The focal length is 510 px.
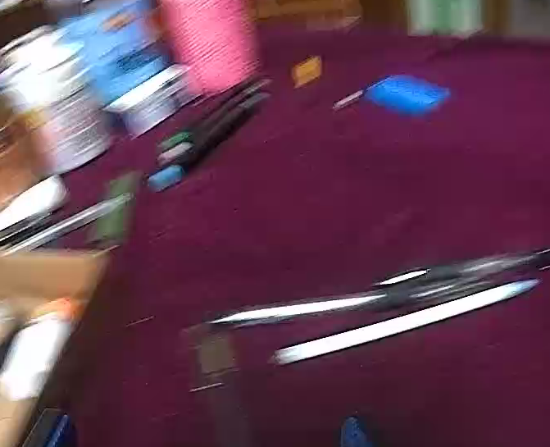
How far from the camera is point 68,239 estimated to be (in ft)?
1.178

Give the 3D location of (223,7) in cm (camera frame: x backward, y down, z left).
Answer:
(-48.8, -22.5, 4.7)

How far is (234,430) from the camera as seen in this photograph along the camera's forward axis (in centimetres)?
21.9

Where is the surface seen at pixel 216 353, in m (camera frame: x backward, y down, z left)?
(-0.257, 0.068, 0.030)

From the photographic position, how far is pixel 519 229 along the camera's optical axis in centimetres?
31.0

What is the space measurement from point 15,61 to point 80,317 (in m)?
0.330

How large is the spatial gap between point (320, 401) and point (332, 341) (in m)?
0.036

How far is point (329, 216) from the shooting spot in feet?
1.121

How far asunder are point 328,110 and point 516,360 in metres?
0.309

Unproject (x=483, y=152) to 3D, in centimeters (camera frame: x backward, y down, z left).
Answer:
(-38.8, -6.1, -17.2)

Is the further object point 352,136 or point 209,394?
point 352,136

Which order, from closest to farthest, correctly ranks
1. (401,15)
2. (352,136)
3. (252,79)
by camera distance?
(352,136)
(252,79)
(401,15)

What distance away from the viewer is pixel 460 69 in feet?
1.740

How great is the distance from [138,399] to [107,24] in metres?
0.384

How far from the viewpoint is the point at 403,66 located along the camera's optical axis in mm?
547

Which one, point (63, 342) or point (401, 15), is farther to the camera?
point (401, 15)

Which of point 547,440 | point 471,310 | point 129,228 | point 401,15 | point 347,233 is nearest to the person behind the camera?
point 547,440

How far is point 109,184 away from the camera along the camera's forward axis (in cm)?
41.8

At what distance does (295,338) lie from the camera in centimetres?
25.9

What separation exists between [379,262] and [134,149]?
0.885ft

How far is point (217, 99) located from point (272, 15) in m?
0.770

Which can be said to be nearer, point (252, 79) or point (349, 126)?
point (349, 126)

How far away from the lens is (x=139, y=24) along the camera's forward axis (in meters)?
0.485
